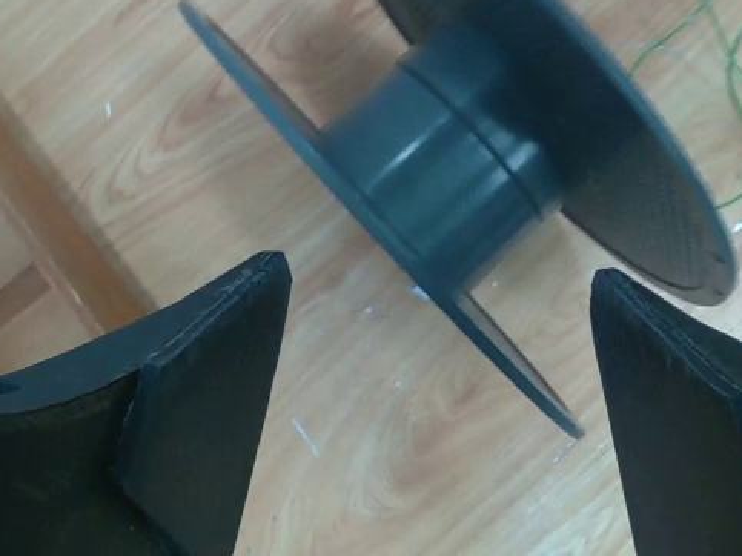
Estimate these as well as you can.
[request] Would you say the dark grey perforated spool is less than 30 mm from the gripper's fingertips? Answer yes or no.
[reply] No
